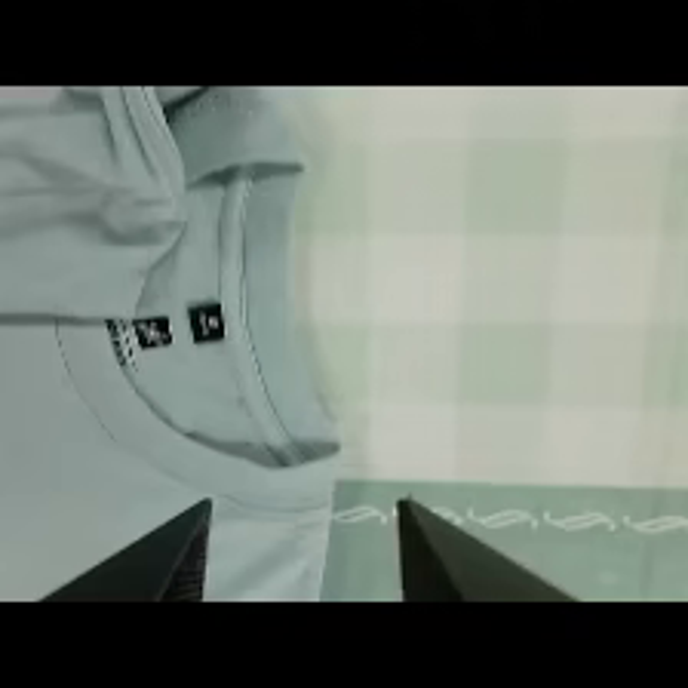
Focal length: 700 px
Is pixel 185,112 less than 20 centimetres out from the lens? no
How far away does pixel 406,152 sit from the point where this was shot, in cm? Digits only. 30.2
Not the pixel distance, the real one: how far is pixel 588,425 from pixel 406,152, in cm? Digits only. 15.1
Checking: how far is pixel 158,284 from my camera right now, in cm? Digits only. 32.7
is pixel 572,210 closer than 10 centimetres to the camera no
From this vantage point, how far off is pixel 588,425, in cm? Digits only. 33.0
